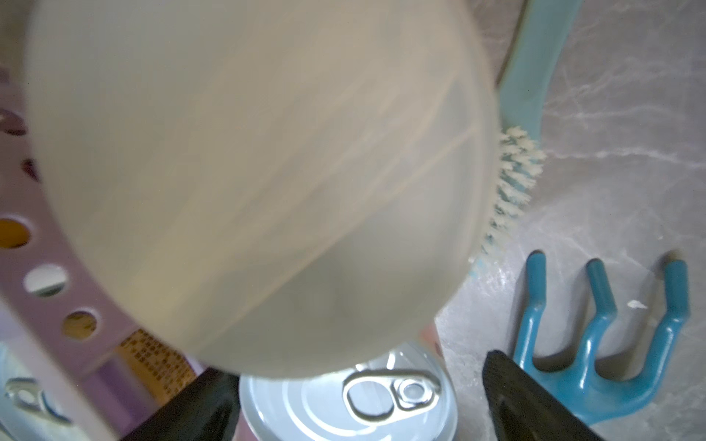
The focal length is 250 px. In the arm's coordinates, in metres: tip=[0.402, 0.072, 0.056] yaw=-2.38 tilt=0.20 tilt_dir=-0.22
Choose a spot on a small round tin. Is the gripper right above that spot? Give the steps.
Small round tin: pixel (391, 398)
Going straight down, the gripper lands at: (361, 362)
Offset right in the picture ≈ 0.011 m
Offset up in the picture ≈ -0.007 m
Picture right, in the arm's axes = (cos(yaw), sin(yaw)) = (cos(-2.38), sin(-2.38)) = (-0.724, -0.690)
Picture up, in the arm's axes = (-sin(yaw), cos(yaw)) = (0.690, -0.724)
Move = offset right · picture right + offset up · picture up = 0.011 · (-0.724, -0.690) + (-0.007) · (0.690, -0.724) = (-0.013, -0.003) m
New position = tip + move = (0.402, 0.072) + (-0.013, -0.003) = (0.389, 0.069) m
Distance to move = √((-0.013)² + (-0.003)²) = 0.013 m
Lined up (within 0.02 m)? 0.013 < 0.02, so yes
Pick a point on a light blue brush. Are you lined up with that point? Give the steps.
Light blue brush: pixel (548, 17)
Going straight down, the gripper lands at: (361, 362)
Offset right in the picture ≈ 0.069 m
Offset up in the picture ≈ 0.120 m
Picture right, in the arm's axes = (cos(yaw), sin(yaw)) = (cos(-2.38), sin(-2.38)) = (-0.724, -0.690)
Picture up, in the arm's axes = (-sin(yaw), cos(yaw)) = (0.690, -0.724)
Move = offset right · picture right + offset up · picture up = 0.069 · (-0.724, -0.690) + 0.120 · (0.690, -0.724) = (0.033, -0.134) m
New position = tip + move = (0.402, 0.072) + (0.033, -0.134) = (0.435, -0.062) m
Distance to move = √(0.033² + (-0.134)²) = 0.138 m
Lined up (within 0.02 m)? 0.138 ≥ 0.02, so no
